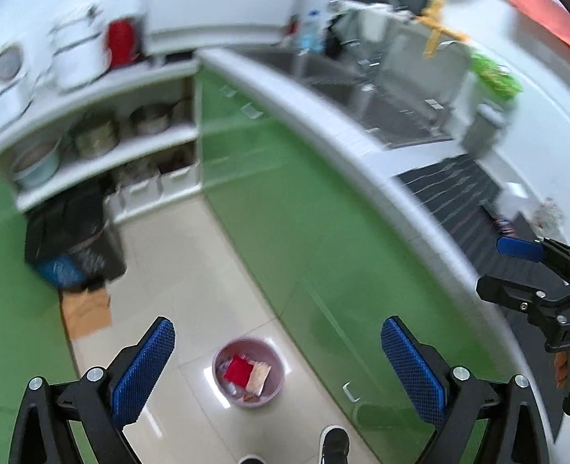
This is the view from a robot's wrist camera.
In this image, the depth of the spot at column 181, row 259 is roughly 108.9cm.
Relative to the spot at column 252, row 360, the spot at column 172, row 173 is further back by 33.9cm.
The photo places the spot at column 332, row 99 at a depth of 67.8cm.
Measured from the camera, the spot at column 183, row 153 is 129.6cm away.
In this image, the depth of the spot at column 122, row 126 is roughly 93.8cm.
